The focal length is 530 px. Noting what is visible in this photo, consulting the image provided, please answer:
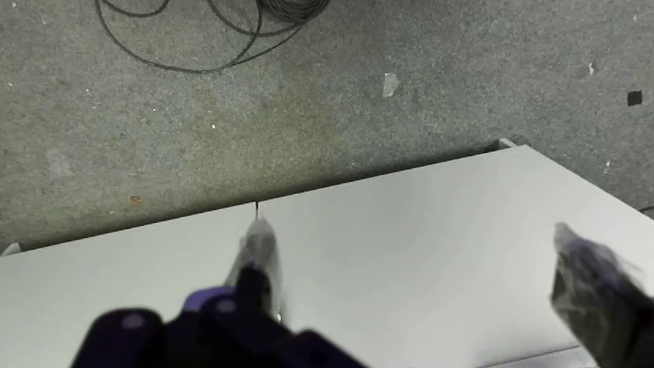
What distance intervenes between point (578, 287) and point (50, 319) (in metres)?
0.937

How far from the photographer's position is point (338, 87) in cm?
116.9

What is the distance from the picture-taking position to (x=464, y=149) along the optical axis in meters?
1.247

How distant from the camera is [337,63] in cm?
115.2

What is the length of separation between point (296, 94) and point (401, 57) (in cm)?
24.0

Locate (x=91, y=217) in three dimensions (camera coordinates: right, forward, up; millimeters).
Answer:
(-547, 1207, -78)

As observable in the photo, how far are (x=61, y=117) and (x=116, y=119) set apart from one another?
11.6 centimetres

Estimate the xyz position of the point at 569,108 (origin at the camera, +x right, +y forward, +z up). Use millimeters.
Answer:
(554, 1244, 171)

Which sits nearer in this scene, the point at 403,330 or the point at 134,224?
the point at 403,330

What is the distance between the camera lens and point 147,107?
1.141 m

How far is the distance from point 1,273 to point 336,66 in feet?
2.801

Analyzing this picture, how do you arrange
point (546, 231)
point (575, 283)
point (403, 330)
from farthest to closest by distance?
point (546, 231) > point (403, 330) > point (575, 283)

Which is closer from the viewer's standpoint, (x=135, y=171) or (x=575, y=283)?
(x=575, y=283)

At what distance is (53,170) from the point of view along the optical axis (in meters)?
1.165

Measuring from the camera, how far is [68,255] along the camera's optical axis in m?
1.132

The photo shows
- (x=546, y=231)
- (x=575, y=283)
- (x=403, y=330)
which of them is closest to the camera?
(x=575, y=283)

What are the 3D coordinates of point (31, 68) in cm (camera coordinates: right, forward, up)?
(-61.6, 109.3, 24.0)

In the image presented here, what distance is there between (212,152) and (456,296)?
681 mm

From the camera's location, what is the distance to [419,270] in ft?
2.568

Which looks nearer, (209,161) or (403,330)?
(403,330)

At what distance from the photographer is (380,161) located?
1235 mm

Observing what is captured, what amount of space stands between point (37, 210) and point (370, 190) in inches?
29.95

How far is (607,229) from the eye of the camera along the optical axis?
0.794 m
